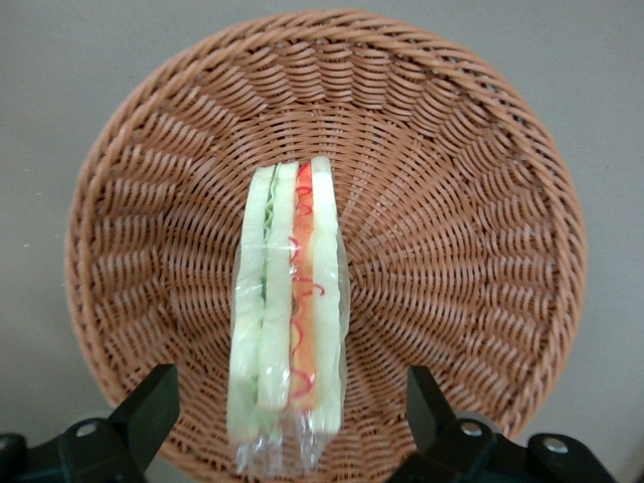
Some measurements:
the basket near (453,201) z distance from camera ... 25 cm
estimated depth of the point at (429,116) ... 23 cm
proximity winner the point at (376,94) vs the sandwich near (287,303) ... the sandwich near (287,303)
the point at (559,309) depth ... 21 cm
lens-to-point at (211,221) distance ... 26 cm
